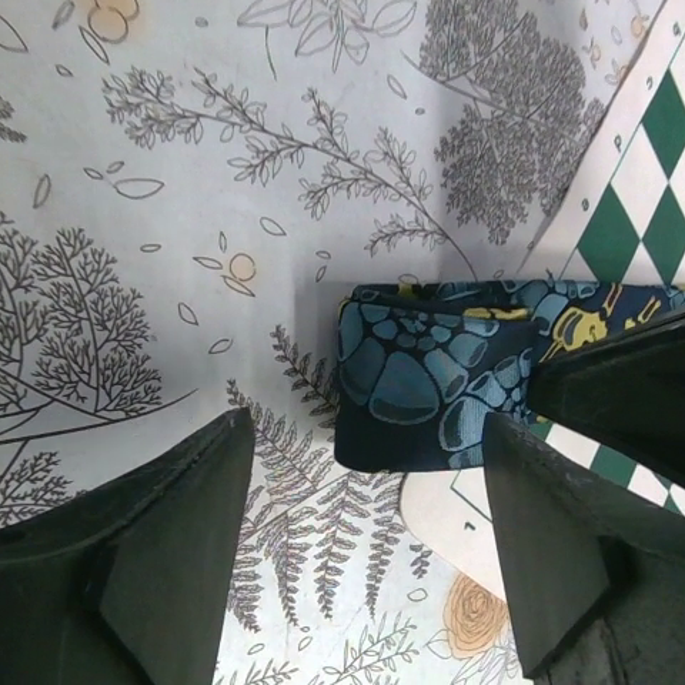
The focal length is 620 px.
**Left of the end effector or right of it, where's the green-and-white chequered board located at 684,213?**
Right.

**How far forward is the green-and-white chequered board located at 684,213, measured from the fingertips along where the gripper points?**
About 168mm.

